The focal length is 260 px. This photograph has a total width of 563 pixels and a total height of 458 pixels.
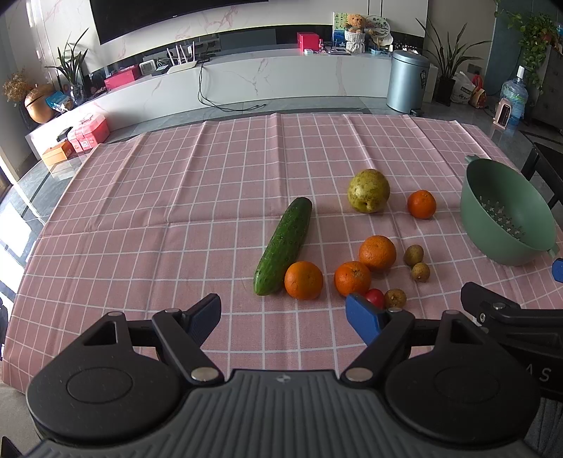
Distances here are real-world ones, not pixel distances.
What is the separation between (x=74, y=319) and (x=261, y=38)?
1.954 metres

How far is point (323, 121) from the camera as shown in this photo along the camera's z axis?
56.9cm

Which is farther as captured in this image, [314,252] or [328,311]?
[314,252]

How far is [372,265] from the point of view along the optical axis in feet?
0.995

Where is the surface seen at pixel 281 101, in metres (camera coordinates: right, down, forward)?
(-0.010, -0.889, 1.581)

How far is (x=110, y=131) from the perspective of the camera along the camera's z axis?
158.2 centimetres

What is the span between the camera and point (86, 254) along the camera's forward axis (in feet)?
1.191

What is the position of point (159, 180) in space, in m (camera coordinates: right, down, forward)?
(-0.242, -0.107, 0.468)

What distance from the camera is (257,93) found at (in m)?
1.564

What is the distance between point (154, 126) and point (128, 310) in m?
1.618

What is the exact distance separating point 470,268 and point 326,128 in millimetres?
417

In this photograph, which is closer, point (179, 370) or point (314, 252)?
point (179, 370)

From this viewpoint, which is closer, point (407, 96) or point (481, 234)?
point (481, 234)

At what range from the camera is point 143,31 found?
4.085 ft

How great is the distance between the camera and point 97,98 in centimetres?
138.0

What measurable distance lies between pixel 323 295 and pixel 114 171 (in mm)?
538

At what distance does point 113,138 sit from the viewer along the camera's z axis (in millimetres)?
1515

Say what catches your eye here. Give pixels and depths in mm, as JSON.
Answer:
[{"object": "pink checked tablecloth", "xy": [176, 211], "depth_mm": 403}, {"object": "cucumber", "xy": [283, 246], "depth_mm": 315}]
